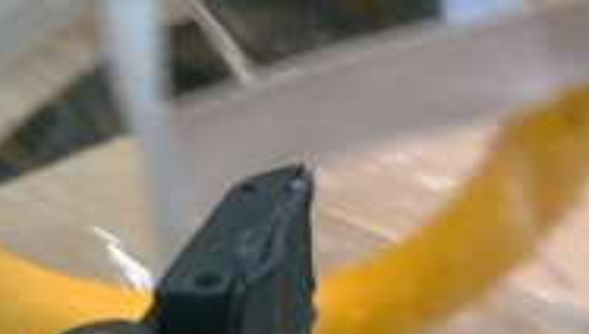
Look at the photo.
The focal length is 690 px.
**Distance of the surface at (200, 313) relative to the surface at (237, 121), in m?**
Approx. 0.094 metres

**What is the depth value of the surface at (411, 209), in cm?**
Approx. 41.5 centimetres

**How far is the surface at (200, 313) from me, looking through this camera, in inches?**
Approx. 2.9 inches

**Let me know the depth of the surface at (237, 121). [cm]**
Approx. 16.5 centimetres

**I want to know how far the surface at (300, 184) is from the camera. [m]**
Approx. 0.103 metres

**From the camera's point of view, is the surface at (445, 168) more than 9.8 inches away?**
Yes

